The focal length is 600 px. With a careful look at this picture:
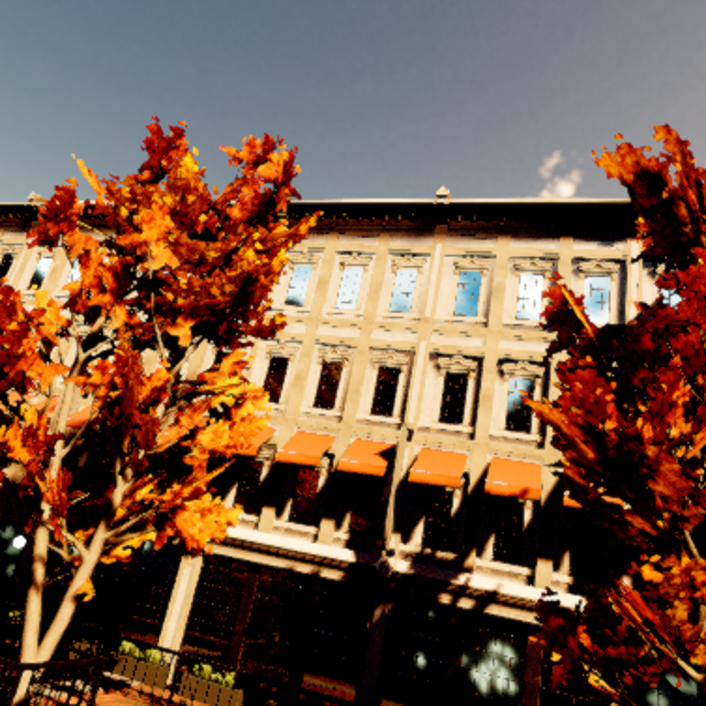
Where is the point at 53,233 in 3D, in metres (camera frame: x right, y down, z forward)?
(-4.84, -1.94, 9.44)

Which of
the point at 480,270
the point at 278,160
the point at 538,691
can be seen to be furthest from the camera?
the point at 480,270

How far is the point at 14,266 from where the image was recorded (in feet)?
69.3

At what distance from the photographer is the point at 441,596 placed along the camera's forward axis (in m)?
13.4

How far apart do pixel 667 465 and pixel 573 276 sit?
1006 centimetres

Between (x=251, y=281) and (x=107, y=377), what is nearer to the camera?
(x=107, y=377)

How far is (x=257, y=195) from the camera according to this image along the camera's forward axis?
455 inches

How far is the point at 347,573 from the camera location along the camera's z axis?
14.1m

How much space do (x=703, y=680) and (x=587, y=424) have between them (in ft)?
9.90

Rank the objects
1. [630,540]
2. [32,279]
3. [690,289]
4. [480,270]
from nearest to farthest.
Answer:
1. [690,289]
2. [630,540]
3. [480,270]
4. [32,279]

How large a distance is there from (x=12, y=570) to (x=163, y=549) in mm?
4659

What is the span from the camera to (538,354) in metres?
15.1

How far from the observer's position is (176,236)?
11.0m

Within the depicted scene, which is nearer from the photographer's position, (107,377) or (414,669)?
(107,377)

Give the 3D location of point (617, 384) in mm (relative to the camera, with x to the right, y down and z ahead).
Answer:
(3563, 421, 8278)

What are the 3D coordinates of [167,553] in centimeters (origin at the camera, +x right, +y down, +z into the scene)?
(-487, 522, 1561)

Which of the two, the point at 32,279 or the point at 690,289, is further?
the point at 32,279

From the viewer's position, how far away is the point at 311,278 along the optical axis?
58.6 ft

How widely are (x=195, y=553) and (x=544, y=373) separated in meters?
9.25

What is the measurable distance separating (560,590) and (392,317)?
779 centimetres

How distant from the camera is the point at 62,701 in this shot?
11.1 meters

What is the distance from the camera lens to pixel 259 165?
37.9ft

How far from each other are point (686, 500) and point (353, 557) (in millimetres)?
8407
